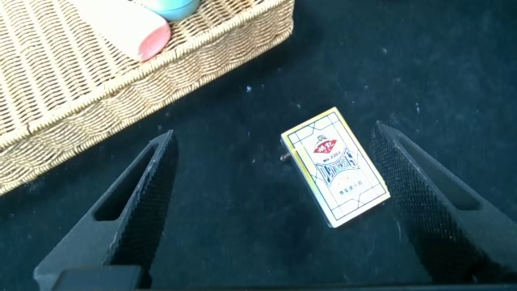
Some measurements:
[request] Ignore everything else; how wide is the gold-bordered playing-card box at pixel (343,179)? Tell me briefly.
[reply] About 62 mm.
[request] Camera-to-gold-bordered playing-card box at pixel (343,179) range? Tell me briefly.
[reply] I'd say 235 mm.
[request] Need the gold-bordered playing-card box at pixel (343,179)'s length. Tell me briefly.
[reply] About 95 mm, I think.
